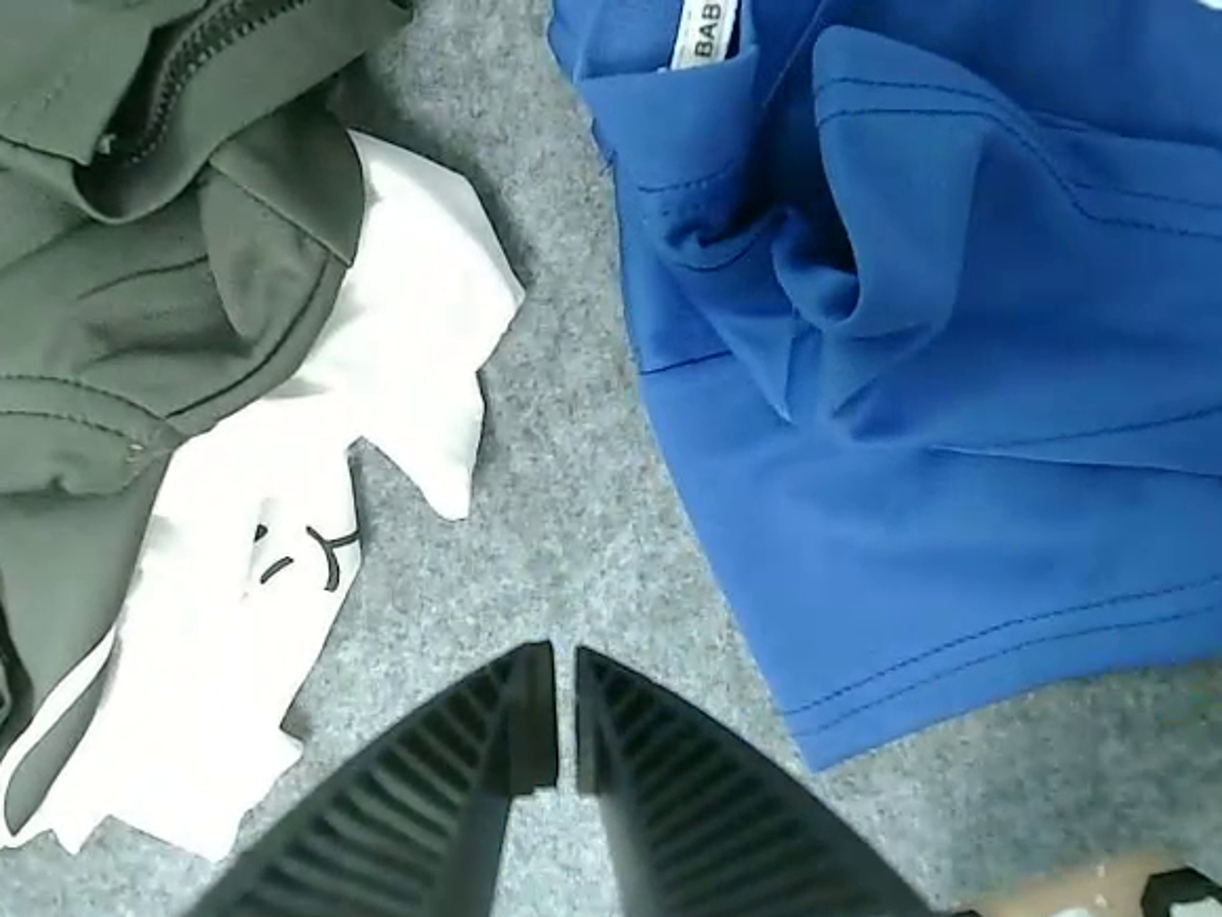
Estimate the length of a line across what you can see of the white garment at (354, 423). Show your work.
Actual span ≈ 18.2 cm
Endpoints: (128, 823), (479, 203)
Span in pixels = √((479 - 128)² + (823 - 203)²) = 712 px
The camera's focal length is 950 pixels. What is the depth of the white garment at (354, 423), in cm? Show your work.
Depth = focal length × actual span / span in pixels = 950 × 18.2 / 712 = 24.3 cm
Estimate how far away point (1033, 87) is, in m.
0.201
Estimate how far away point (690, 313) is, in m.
0.209
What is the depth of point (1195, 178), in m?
0.198
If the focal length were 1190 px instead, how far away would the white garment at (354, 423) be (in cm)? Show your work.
Depth = focal length × actual span / span in pixels = 1190 × 18.2 / 712 = 30.4 cm
